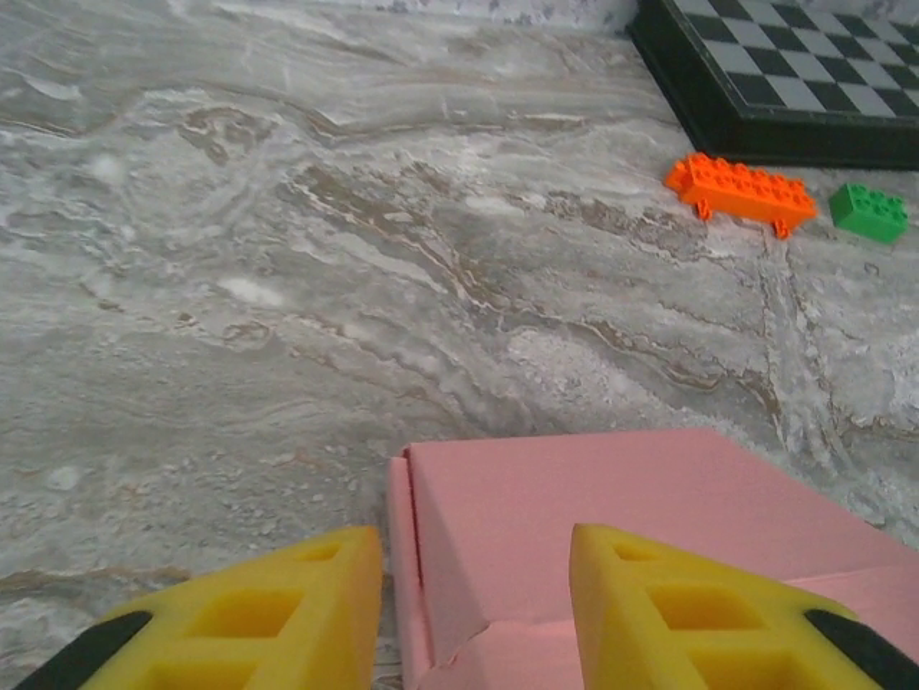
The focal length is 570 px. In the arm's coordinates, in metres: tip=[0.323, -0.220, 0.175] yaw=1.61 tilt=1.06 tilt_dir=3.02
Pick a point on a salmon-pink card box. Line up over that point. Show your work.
Salmon-pink card box: at (483, 511)
Where the gripper would land: (371, 651)
Offset right in the picture ≈ 0.024 m
Offset up in the picture ≈ 0.034 m
Picture right, in the arm's axes = (cos(yaw), sin(yaw)) = (cos(1.61), sin(1.61)) = (-0.039, 0.999)
Picture up, in the arm's axes = (-sin(yaw), cos(yaw)) = (-0.999, -0.039)
Move = offset right × picture right + offset up × picture up = 0.024 × (-0.039, 0.999) + 0.034 × (-0.999, -0.039) = (-0.035, 0.023) m
New position = tip + move = (0.323, -0.220) + (-0.035, 0.023) = (0.288, -0.197) m
Length of the move = √((-0.035)² + 0.023²) = 0.042 m
Lined up already (within 0.02 m)? 0.042 ≥ 0.02, so no
